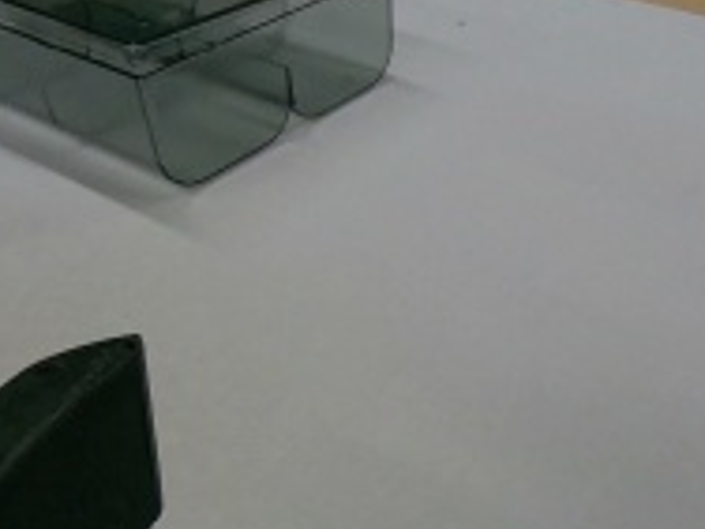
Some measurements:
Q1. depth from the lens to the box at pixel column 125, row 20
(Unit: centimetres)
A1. 27.6

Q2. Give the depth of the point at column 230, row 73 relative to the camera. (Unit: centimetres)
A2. 28.3

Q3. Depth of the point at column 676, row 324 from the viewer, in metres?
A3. 0.213

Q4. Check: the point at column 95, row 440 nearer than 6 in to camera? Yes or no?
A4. Yes.

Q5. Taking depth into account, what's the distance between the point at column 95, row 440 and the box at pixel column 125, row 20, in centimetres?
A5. 22.1

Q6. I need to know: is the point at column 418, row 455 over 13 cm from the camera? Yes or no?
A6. Yes.

